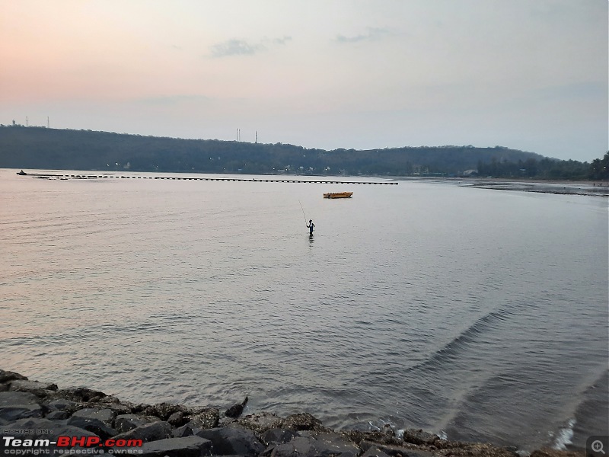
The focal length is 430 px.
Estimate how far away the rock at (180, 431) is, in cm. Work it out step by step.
Opposite edges: (171, 432), (193, 429)
Actual span ≈ 38.8 cm
Span in pixels = √((193 − 171)² + (432 − 429)²) = 22 px
Distance from the camera = focal length × actual span ÷ span in pixels = 430 × 38.8 ÷ 22 = 758.4 cm
